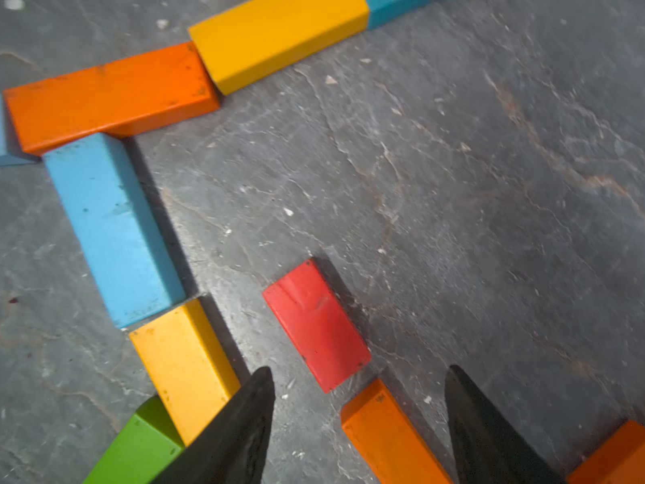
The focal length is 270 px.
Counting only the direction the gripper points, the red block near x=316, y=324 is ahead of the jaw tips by 5 cm.
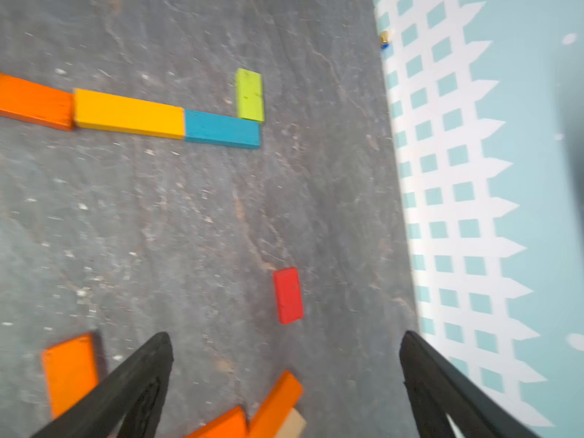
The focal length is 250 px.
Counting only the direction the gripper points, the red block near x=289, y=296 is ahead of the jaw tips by 17 cm.
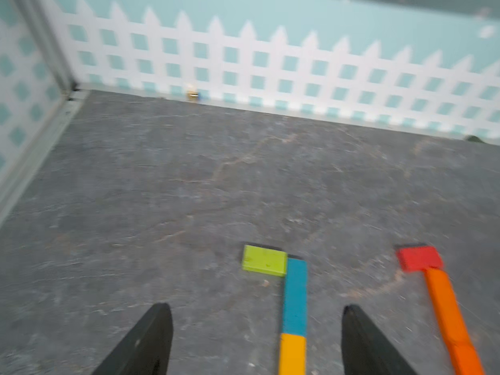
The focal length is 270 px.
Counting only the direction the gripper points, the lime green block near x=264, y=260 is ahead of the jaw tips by 22 cm.
